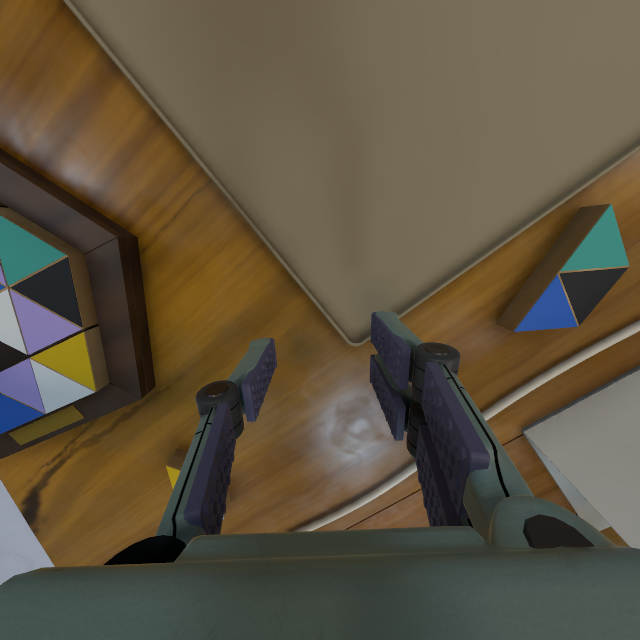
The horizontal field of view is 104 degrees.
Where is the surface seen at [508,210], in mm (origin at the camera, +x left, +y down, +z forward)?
(-134, -78, 175)

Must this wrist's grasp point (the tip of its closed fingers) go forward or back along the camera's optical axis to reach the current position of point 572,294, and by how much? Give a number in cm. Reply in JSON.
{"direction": "forward", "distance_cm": 5.0}

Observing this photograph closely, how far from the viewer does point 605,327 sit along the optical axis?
208 mm

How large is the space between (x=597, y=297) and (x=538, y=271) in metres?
0.041

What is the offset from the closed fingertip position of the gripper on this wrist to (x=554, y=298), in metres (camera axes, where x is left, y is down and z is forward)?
(-0.168, -0.039, 0.051)

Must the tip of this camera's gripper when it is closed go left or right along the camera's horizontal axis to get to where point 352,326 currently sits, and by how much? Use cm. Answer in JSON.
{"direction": "right", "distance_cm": 2.5}

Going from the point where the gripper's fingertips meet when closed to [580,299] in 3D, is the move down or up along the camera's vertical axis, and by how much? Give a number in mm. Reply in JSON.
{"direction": "up", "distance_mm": 38}

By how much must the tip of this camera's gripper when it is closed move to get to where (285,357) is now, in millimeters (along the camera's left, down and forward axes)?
(32, 10, 86)

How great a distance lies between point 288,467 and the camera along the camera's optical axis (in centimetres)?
25.4

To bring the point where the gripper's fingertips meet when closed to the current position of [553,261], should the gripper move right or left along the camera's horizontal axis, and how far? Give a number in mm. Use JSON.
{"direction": "right", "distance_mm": 168}

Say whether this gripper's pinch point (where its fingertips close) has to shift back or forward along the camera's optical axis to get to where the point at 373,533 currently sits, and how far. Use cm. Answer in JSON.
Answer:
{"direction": "back", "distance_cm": 9.1}

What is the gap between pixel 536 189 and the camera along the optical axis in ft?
0.562

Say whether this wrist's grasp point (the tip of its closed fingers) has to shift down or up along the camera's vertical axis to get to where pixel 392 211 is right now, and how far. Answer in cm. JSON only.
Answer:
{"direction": "up", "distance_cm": 10.0}

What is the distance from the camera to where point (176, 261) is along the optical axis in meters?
0.188

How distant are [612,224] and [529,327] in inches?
3.18

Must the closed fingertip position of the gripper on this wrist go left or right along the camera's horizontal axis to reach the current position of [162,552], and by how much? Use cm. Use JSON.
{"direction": "left", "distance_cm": 3.0}

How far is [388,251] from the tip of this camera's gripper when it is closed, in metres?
0.104

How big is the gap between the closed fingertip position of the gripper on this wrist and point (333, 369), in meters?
0.093

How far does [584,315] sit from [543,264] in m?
0.047

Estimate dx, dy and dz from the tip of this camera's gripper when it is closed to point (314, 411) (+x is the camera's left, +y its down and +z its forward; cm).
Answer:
(0.7, 6.3, 10.4)
